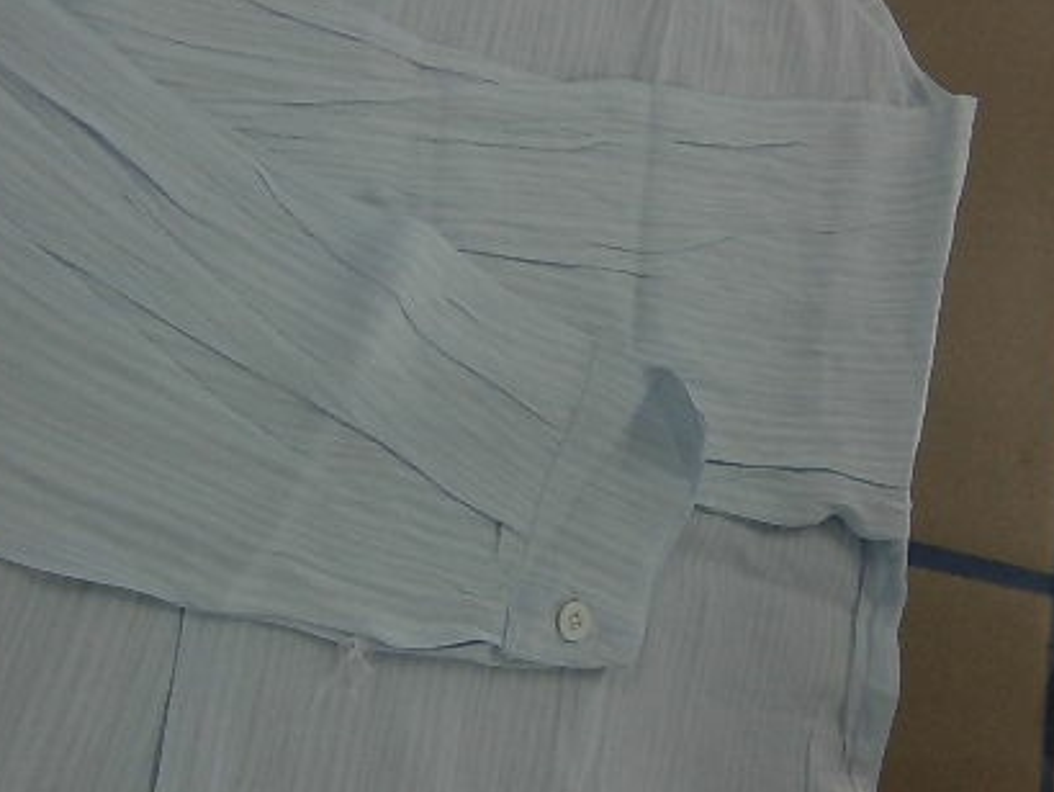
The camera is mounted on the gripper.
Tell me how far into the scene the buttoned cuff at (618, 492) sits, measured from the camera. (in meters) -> 0.400 meters
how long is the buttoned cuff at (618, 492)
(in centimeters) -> 10.5 centimeters
